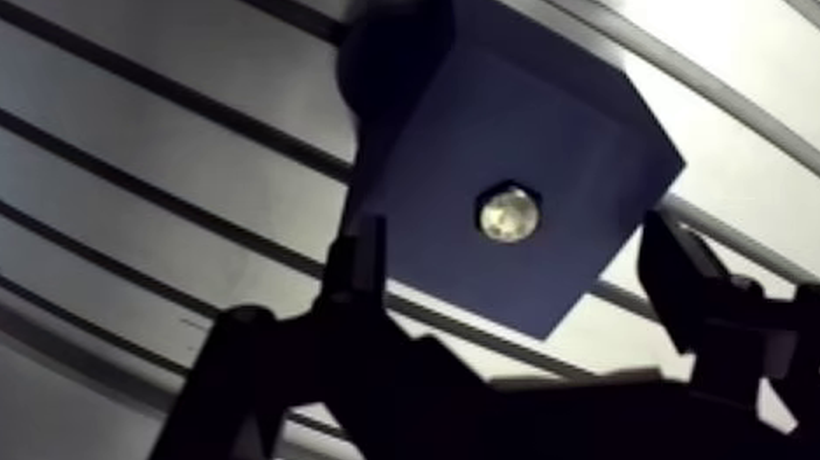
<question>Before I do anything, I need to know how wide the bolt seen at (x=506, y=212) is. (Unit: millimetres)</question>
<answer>18</answer>
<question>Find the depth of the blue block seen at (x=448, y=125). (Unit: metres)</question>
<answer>0.172</answer>
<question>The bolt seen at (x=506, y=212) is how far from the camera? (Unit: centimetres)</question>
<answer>18.2</answer>
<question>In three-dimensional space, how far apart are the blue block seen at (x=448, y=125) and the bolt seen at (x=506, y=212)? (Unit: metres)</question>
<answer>0.030</answer>
